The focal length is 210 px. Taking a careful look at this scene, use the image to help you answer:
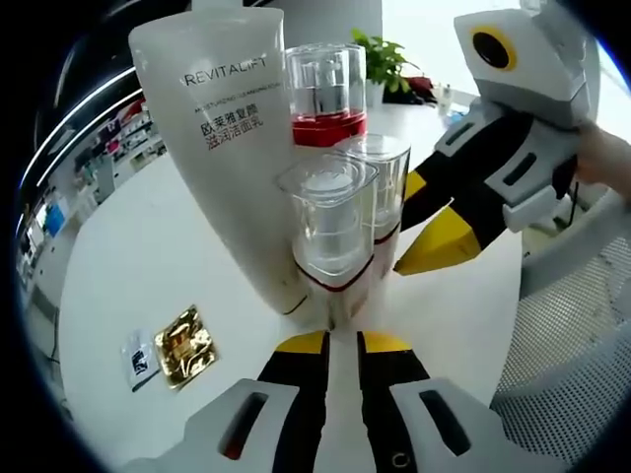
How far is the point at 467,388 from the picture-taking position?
3.98 inches

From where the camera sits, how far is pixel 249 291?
0.563ft

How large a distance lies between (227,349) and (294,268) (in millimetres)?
101

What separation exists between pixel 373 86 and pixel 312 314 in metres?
0.859

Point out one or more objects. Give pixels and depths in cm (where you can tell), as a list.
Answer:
- white tube (222, 128): 4.9 cm
- gold sachet (184, 345): 13.1 cm
- small clear-capped bottle (331, 231)
- white worktop (148, 257)
- red-collared pump bottle (326, 94): 7.6 cm

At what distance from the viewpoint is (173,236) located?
0.759ft

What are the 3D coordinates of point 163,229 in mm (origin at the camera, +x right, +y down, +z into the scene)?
(-273, -21, 245)

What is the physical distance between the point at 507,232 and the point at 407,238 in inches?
5.89

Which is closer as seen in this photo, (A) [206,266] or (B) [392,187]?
(B) [392,187]

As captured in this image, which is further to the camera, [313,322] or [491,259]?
[491,259]

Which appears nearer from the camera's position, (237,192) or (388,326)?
(237,192)

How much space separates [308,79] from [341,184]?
5.5cm

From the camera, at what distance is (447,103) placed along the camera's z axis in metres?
0.764

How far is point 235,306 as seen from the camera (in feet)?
0.527

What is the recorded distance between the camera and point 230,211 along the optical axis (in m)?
0.065

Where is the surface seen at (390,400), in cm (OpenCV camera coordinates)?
(1.7, 4.9, 5.0)

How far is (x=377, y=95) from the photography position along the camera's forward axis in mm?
703

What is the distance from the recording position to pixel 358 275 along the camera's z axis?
84 mm
